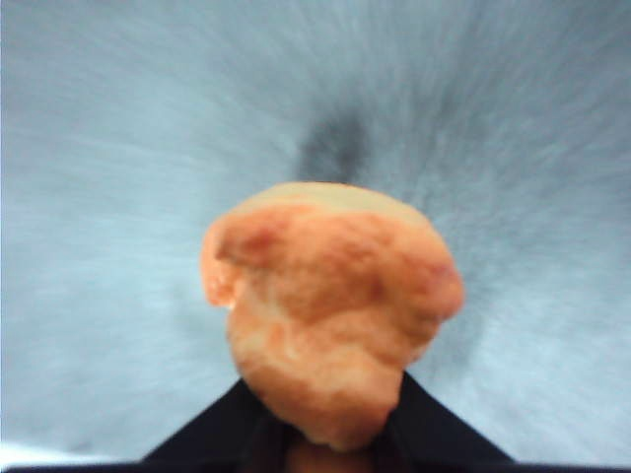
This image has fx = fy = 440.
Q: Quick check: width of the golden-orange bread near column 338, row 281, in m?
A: 0.046 m wide.
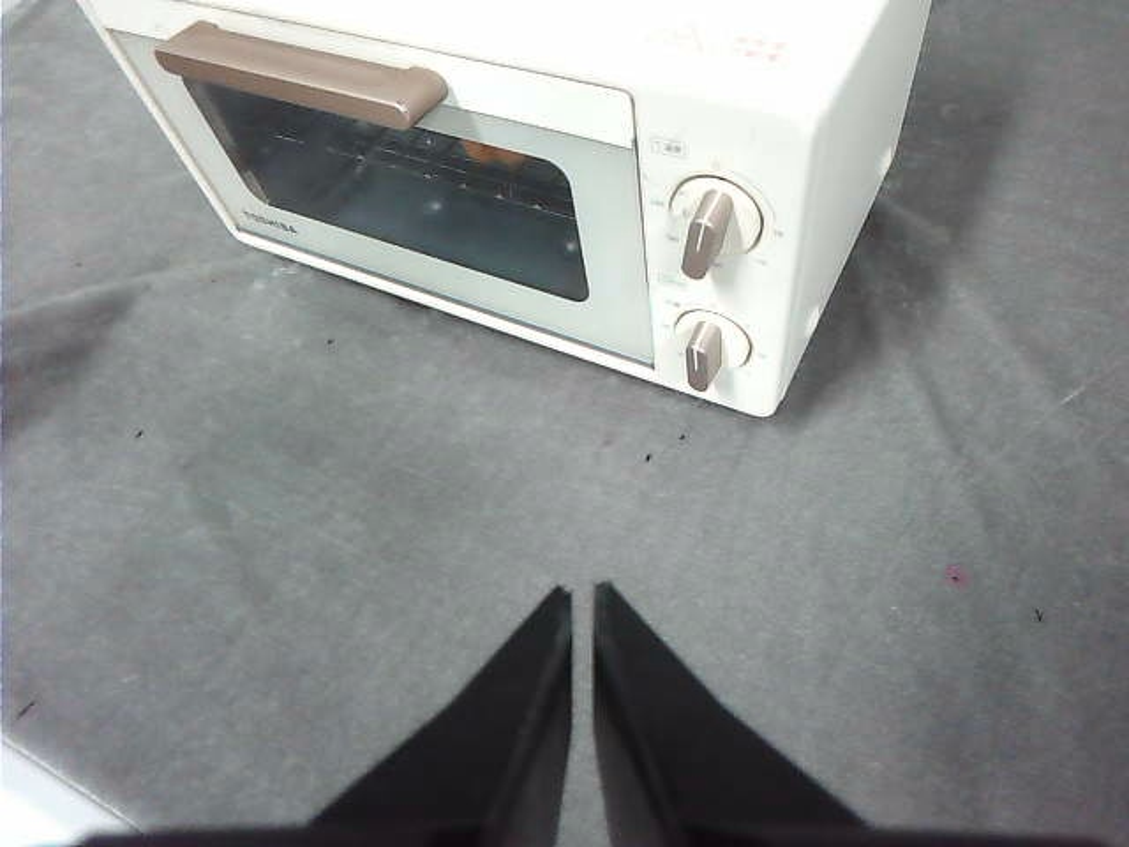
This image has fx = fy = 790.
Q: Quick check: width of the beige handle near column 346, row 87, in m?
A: 0.025 m wide.
